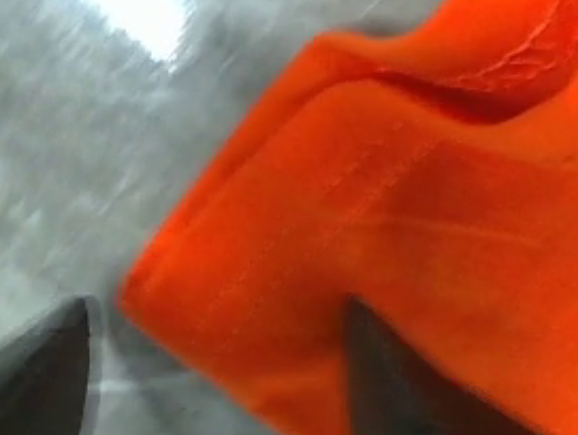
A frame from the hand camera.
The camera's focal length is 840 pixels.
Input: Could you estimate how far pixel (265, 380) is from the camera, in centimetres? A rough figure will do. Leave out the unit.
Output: 15
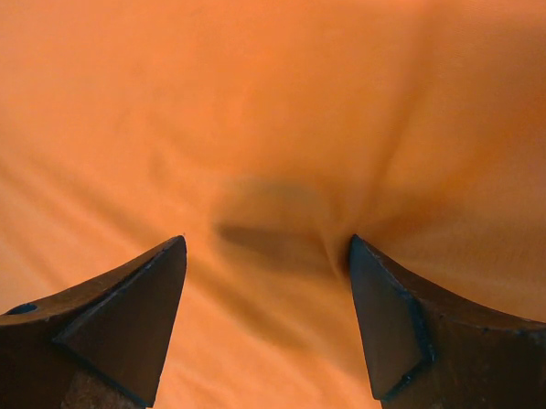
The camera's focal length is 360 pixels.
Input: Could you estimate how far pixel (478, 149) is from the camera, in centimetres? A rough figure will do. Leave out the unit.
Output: 12
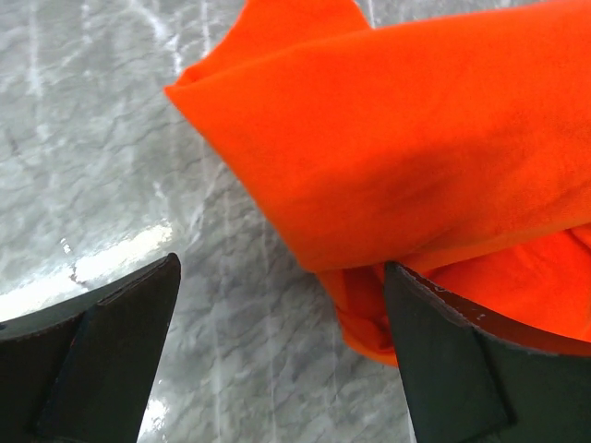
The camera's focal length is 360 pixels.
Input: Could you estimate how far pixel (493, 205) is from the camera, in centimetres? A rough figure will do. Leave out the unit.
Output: 14
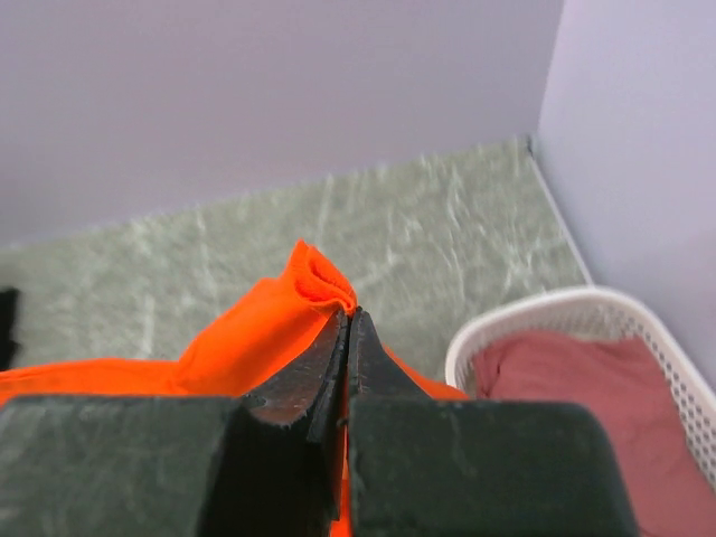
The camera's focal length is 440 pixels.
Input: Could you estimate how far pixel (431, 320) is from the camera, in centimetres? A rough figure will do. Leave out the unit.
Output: 60
